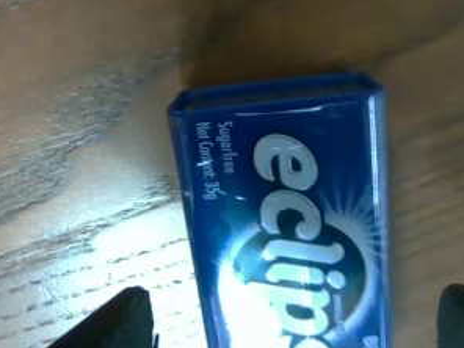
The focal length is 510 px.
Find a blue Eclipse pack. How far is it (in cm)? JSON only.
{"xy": [279, 141], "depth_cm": 9.1}
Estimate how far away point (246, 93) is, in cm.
9.9
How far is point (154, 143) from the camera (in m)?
0.111
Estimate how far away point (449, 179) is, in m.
0.118
